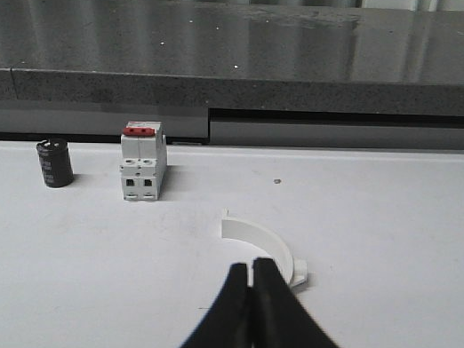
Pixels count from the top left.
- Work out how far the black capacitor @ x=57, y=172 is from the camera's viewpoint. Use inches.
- 18.3 inches
